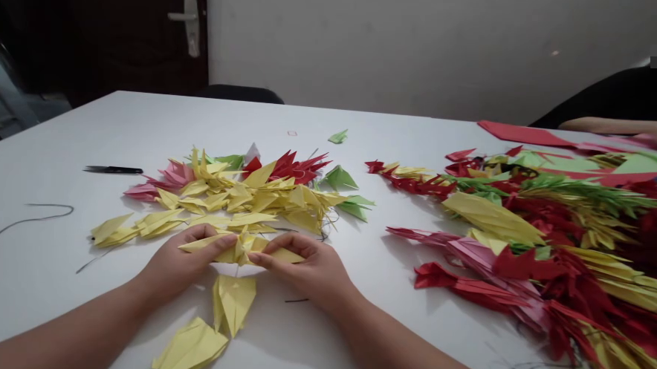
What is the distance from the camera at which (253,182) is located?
0.374 meters

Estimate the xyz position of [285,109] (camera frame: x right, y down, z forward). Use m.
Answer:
(-0.149, -0.331, 0.859)

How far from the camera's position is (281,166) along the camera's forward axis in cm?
43.3

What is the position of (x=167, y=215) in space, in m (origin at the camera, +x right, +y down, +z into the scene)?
(-0.208, 0.049, 0.263)

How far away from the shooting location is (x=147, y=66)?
114.9cm

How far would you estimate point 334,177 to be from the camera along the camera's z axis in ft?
1.546

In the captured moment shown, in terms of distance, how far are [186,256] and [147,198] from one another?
0.188 meters

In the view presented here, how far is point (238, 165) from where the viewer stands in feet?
1.406

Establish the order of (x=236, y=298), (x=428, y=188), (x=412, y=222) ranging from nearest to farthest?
(x=236, y=298) → (x=412, y=222) → (x=428, y=188)

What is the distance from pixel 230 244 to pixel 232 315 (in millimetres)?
88

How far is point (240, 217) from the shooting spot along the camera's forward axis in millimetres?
308

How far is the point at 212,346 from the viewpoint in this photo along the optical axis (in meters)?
0.152

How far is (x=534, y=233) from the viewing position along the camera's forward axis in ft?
1.301

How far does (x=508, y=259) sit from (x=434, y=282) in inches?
3.29

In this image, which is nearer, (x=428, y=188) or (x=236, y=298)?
(x=236, y=298)

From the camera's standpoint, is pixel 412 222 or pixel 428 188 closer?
pixel 412 222

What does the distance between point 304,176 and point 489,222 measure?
10.81 inches

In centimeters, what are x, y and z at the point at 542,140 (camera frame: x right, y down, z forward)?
(64.8, -16.7, 109.5)

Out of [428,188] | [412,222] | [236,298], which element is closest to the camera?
[236,298]

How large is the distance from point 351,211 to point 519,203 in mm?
251

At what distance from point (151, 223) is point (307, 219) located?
22.0 cm

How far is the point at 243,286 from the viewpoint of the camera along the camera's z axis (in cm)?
20.8

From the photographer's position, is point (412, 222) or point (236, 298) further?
point (412, 222)
